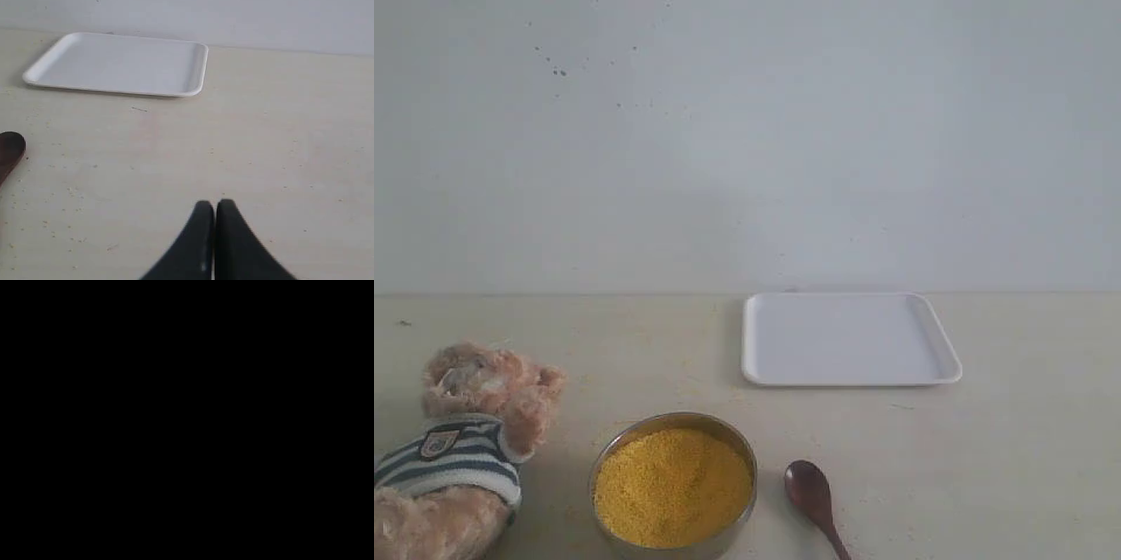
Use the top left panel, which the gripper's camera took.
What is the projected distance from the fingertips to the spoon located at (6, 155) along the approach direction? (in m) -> 0.246 m
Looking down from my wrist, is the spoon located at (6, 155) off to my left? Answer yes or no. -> Yes
